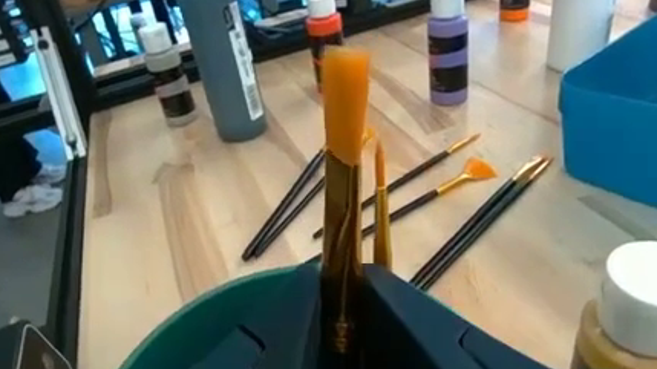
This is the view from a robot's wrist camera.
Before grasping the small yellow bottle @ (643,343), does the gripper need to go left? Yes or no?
no
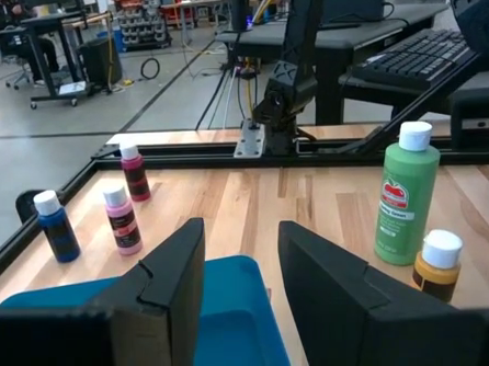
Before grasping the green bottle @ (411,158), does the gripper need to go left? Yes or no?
no
